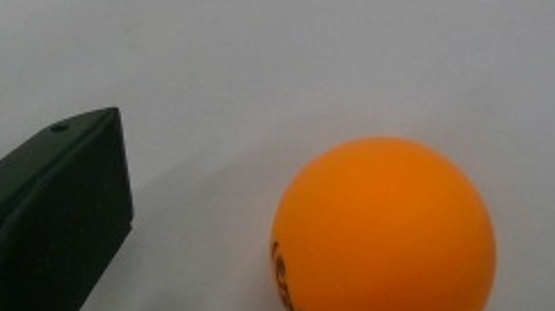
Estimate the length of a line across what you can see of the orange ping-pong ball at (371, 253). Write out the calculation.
Actual size ≈ 3.8 cm
Endpoints: (272, 253), (494, 253)
Size in pixels = 494 − 272 = 222 px
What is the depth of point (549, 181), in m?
0.125
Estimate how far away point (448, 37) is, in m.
0.142
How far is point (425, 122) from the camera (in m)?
0.128
